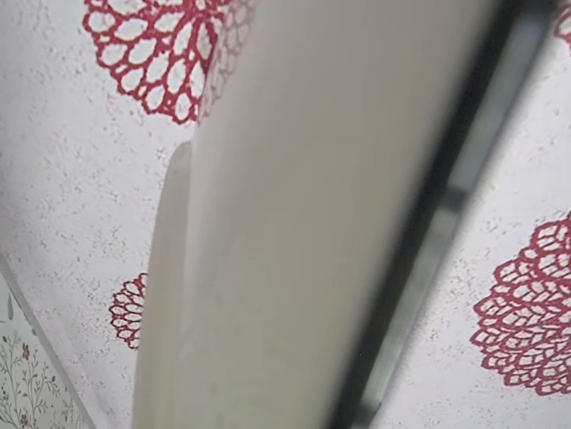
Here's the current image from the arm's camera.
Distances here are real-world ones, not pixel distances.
The straight-line distance between point x=219, y=21 and point x=99, y=44 is 11.1 centimeters.
Between point x=15, y=138 and point x=45, y=215, the distance is 9.4 centimeters.
The distance between the camera and point x=15, y=138 comes out to 46.0 centimeters.
Comparing point x=540, y=180 with point x=219, y=21, the nearer to the camera is point x=219, y=21.
Measured point to point, point x=540, y=180 and point x=436, y=412 are 39.3 centimeters apart.
The range from the camera to point x=99, y=44 is 43.1 centimeters.
The z-distance from the camera to point x=436, y=412 is 80.7 centimeters.
The estimated depth of point x=45, y=215 from the camera is 51.5 centimeters.
